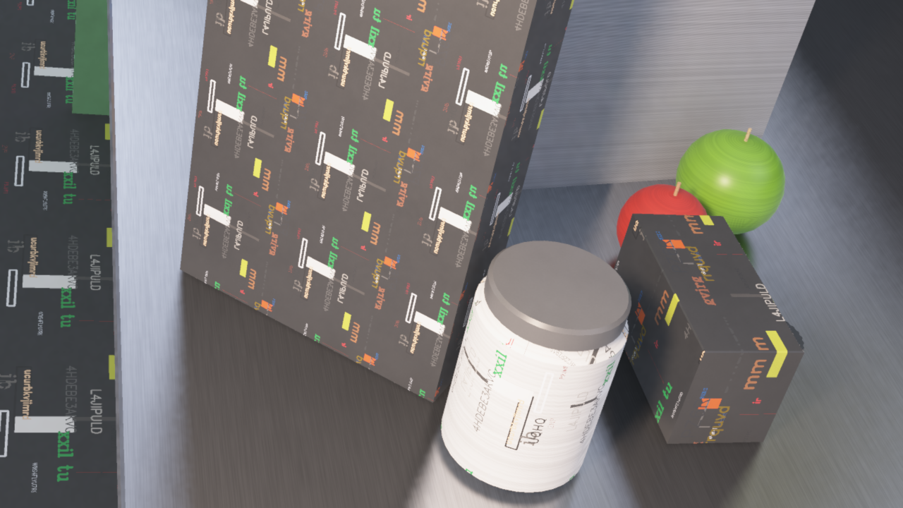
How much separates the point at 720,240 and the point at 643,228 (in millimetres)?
51

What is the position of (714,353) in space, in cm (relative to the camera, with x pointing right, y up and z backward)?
(15.0, -5.7, -80.2)

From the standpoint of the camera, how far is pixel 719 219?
35.87 inches

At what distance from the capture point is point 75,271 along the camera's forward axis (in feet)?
7.149

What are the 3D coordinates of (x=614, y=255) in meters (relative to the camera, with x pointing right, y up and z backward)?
(0.114, -0.001, -0.988)

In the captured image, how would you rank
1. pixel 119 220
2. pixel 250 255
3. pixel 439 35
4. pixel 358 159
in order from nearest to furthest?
pixel 439 35
pixel 358 159
pixel 250 255
pixel 119 220

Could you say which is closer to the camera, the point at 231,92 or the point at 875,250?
the point at 231,92

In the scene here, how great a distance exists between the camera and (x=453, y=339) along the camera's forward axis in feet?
2.659

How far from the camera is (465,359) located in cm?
76.3

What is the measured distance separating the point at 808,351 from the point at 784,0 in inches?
10.06

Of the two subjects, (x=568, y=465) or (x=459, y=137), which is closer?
(x=459, y=137)

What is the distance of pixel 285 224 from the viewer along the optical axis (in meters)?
0.820

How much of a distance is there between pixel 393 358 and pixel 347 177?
0.383 feet

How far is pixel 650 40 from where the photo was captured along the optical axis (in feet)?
3.238

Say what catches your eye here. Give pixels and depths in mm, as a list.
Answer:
- box [703, 330]: 814 mm

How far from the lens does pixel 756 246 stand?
3.387 ft

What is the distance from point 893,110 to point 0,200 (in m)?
1.527

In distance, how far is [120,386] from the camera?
2.605ft
